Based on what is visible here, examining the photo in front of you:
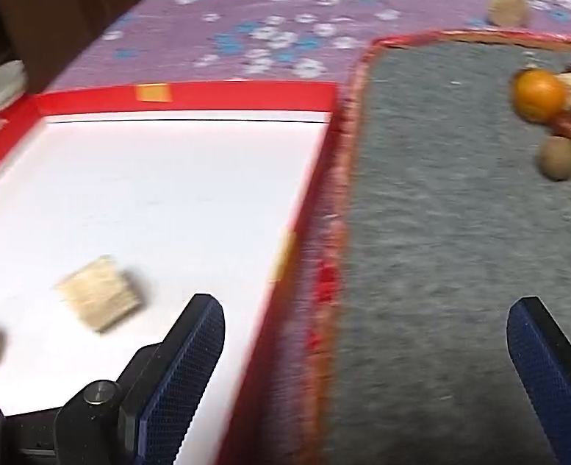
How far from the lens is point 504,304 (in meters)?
0.170

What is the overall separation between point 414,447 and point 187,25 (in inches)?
17.15

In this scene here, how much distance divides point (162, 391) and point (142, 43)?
0.416 m

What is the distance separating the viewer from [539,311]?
0.094m

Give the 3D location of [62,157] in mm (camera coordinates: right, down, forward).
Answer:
(-165, -50, 300)

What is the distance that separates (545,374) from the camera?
0.080 metres

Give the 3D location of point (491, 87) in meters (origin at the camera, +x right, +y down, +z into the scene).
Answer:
(0.136, -0.097, 0.269)

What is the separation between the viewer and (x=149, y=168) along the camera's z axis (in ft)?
0.888

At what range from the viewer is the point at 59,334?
0.192 metres

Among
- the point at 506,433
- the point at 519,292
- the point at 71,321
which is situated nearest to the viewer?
the point at 506,433

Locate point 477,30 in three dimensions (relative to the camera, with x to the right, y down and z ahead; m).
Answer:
(0.149, -0.161, 0.311)

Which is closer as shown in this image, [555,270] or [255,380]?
[255,380]

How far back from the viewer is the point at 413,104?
267mm

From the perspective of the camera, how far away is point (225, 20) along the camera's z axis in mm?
420

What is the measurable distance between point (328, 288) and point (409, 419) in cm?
6.6

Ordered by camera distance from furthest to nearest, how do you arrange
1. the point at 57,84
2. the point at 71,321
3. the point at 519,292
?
1. the point at 57,84
2. the point at 71,321
3. the point at 519,292

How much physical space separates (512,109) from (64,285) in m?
0.266

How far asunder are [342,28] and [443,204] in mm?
228

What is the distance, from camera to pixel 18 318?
0.665ft

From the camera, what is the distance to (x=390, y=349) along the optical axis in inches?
6.58

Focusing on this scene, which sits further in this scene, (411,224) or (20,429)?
(411,224)

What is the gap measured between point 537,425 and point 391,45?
0.929 feet

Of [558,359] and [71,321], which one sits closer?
[558,359]
